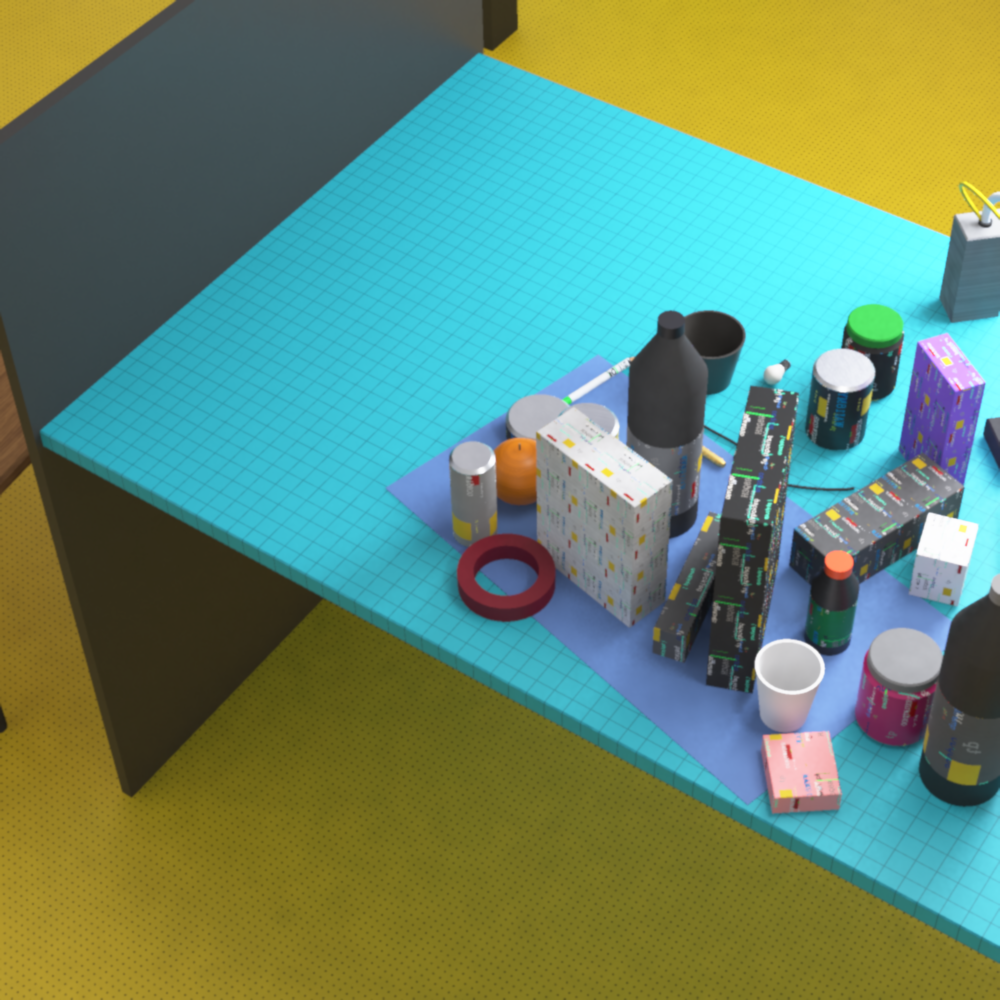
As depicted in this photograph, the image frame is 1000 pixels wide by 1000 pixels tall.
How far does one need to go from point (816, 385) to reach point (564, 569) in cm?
38.2

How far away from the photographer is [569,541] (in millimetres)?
2331

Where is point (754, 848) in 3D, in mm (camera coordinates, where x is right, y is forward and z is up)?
(381, 3061, -522)

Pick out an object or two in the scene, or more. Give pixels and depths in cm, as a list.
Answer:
- bottle (832, 605): 223.2 cm
- box (943, 559): 229.4 cm

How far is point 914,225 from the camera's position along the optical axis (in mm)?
2797

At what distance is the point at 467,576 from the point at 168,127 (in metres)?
0.685

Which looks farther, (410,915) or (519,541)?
(410,915)

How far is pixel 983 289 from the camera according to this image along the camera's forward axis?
2.625 meters

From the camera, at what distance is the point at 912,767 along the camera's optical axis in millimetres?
2193

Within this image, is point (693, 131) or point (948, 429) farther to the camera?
point (693, 131)

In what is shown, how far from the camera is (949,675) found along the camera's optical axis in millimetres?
2036

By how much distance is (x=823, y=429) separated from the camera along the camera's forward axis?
2487 millimetres

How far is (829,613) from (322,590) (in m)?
0.590

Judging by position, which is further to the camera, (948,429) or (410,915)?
(410,915)

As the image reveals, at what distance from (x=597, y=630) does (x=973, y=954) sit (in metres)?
0.971

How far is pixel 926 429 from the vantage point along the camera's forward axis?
241.9 cm

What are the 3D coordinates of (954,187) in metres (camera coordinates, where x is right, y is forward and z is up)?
(0.911, 4.099, 0.626)

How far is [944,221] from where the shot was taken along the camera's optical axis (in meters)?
4.028
